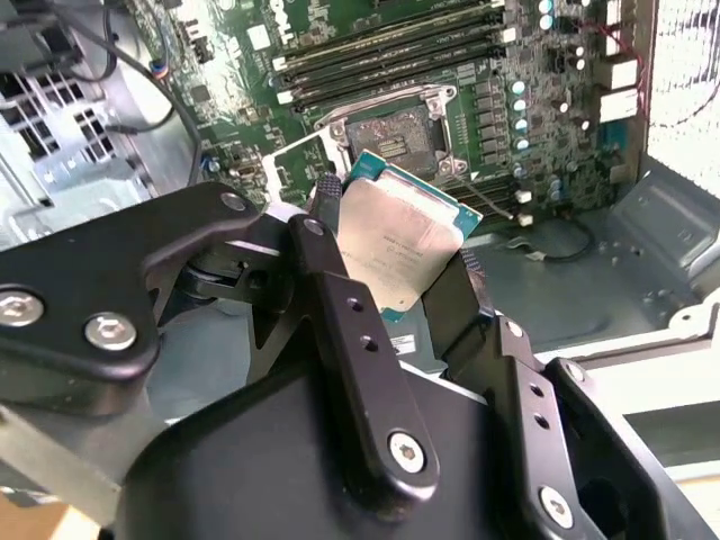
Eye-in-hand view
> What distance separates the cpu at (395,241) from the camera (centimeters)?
Approx. 14.4 cm
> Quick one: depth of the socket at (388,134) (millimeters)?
Approx. 323 mm
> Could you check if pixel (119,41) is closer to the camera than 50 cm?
Yes
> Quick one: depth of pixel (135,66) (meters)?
Approx. 0.291 m
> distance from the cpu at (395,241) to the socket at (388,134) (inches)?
Approx. 7.8 in
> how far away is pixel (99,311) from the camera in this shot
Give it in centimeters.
Approx. 6.4 cm
